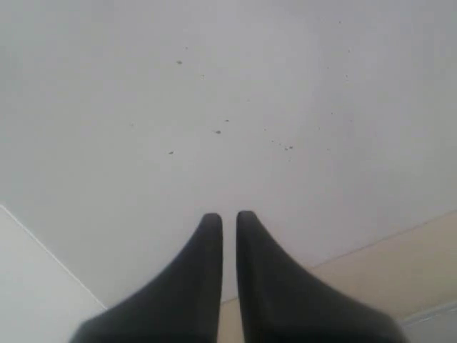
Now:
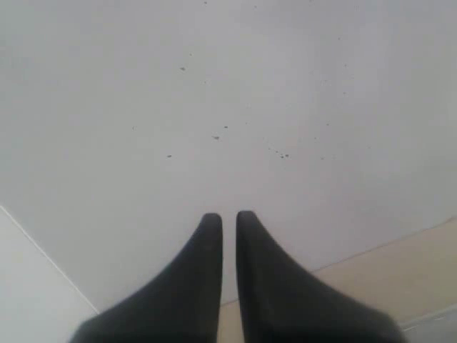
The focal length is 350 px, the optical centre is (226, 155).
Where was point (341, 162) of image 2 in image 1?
[345, 153]
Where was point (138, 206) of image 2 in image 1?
[140, 203]
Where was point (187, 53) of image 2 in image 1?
[184, 47]
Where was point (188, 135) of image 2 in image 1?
[188, 130]
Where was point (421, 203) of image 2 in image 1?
[428, 192]
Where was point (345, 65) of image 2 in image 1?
[347, 54]
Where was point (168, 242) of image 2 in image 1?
[173, 238]
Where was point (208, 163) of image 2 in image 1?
[210, 158]
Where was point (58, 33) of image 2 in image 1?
[52, 31]
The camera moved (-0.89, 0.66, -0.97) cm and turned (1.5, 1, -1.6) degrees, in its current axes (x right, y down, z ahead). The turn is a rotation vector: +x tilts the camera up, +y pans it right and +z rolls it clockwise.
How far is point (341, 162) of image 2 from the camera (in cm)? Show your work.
Same point in image 1: (345, 153)
Lens distortion: small
With the camera's turn undone = (345, 153) rotated by (-1.5, -1, 1.6) degrees = (338, 165)
Parallax in x = 338 − 341 = -3 px, too small to triangulate
Depth ≈ 68.6 cm
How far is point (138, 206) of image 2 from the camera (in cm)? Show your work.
Same point in image 1: (140, 203)
Lens distortion: small
With the camera's turn undone = (140, 203) rotated by (-1.5, -1, 1.6) degrees = (132, 210)
Parallax in x = 132 − 138 = -6 px, too small to triangulate
Depth ≈ 69.1 cm
